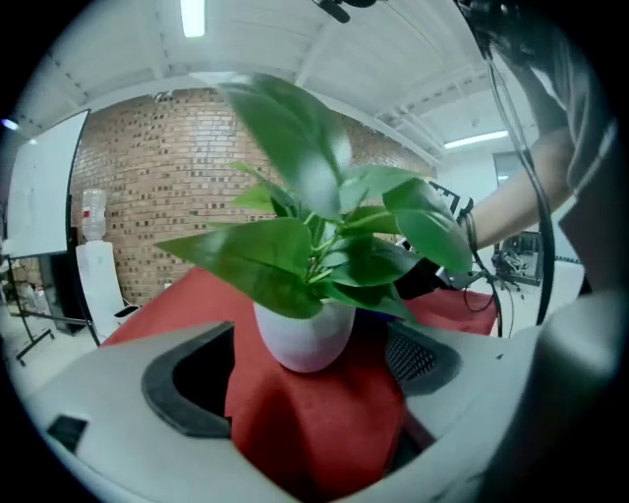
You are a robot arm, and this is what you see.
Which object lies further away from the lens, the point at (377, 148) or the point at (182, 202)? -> point at (377, 148)
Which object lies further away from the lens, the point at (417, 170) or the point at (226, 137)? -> point at (417, 170)
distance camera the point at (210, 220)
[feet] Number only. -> 4.5
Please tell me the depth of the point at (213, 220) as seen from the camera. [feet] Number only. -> 4.5
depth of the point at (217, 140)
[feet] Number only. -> 4.2
